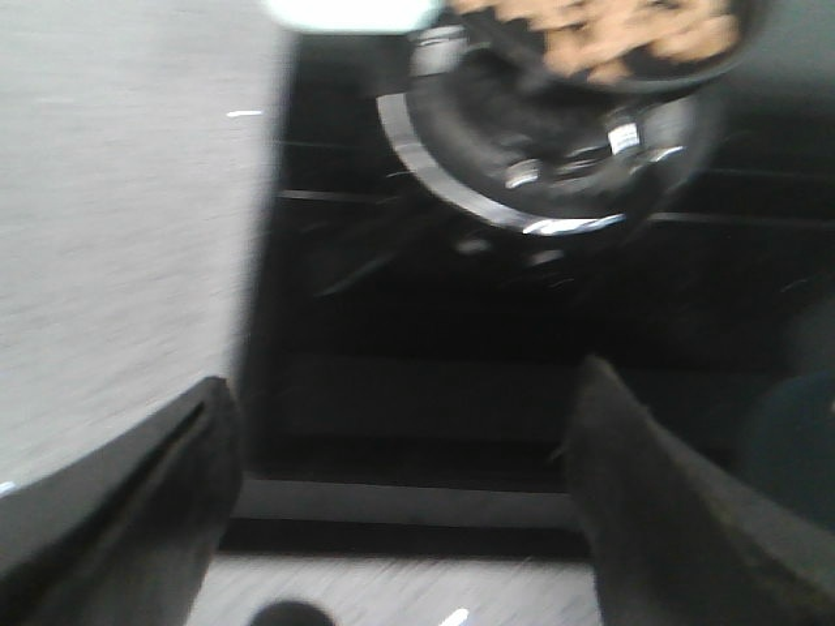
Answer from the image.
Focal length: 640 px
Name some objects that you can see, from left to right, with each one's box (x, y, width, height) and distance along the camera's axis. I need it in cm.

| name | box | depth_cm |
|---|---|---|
| black gas stove | [239, 21, 596, 507] | 32.3 |
| black frying pan | [461, 0, 311, 94] | 29.0 |

